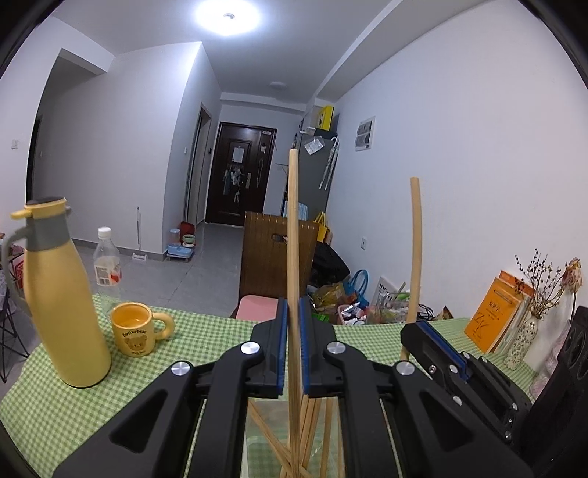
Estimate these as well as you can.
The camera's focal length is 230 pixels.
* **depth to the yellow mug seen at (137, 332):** 34 centimeters.
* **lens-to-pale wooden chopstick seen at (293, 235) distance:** 14 centimeters.
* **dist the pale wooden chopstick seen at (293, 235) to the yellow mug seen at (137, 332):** 40 centimeters.
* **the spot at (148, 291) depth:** 175 centimeters.
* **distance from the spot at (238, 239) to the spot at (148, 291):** 216 centimeters.
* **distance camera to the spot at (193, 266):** 246 centimeters.
